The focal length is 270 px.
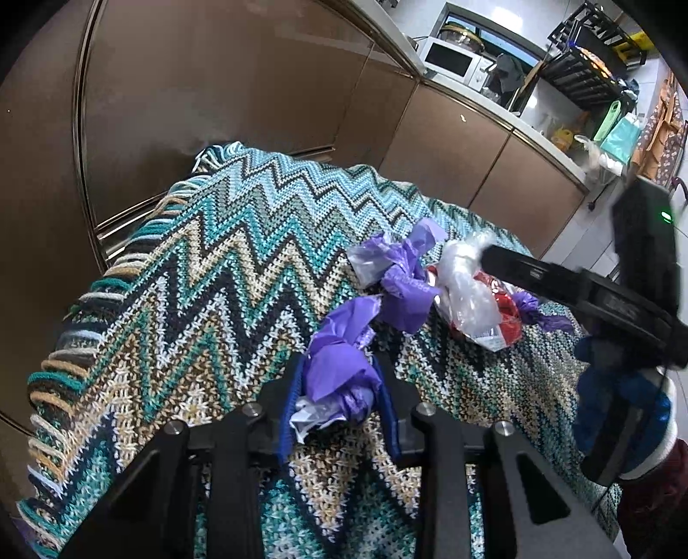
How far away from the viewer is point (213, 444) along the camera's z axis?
6.0cm

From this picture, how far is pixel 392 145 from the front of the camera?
1.09 m

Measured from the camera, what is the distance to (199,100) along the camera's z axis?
218 mm

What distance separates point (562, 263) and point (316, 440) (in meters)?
1.22

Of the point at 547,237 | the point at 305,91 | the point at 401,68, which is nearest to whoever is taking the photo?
the point at 305,91

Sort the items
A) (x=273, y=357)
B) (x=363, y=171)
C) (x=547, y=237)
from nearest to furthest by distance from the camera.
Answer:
(x=273, y=357) → (x=363, y=171) → (x=547, y=237)

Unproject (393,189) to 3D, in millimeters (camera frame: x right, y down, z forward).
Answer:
(72, -131, 369)

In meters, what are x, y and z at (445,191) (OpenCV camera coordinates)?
(0.461, -0.403, 1.103)

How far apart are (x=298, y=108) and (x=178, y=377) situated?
1.508 ft

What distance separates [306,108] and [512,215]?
102.4cm

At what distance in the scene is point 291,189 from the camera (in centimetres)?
26.8

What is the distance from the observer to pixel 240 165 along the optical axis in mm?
265

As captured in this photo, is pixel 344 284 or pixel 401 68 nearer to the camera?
pixel 344 284

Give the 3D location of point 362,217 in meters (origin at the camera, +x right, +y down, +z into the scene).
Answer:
(0.020, -0.064, 0.273)

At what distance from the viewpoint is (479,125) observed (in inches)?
34.47

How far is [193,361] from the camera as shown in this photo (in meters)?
0.11

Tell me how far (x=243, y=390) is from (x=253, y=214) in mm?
151

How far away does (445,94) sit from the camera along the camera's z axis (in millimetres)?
865

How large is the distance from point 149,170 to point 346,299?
0.26 m

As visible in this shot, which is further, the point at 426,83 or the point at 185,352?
the point at 426,83

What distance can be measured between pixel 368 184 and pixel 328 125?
0.30 m

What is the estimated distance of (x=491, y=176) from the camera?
970mm

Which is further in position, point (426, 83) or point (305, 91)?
point (426, 83)
